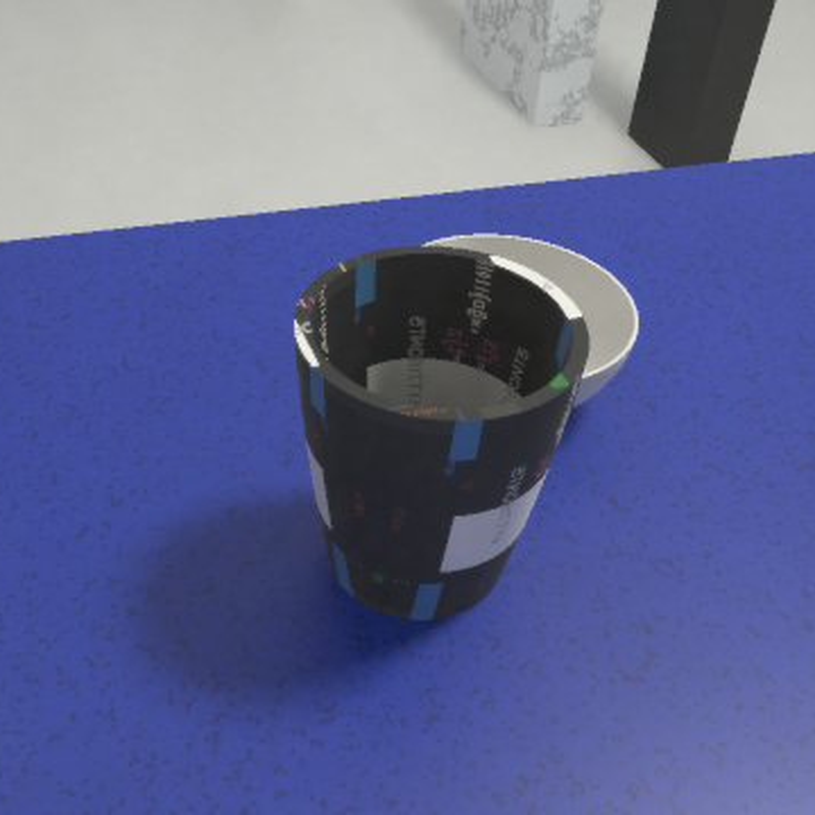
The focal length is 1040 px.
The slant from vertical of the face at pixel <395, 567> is 8 degrees.
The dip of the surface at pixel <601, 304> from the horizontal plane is 70 degrees.
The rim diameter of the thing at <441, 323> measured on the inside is 62 mm.
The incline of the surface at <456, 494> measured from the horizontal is 84 degrees.
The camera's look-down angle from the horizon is 40 degrees.
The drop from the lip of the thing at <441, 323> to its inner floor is 75 mm.
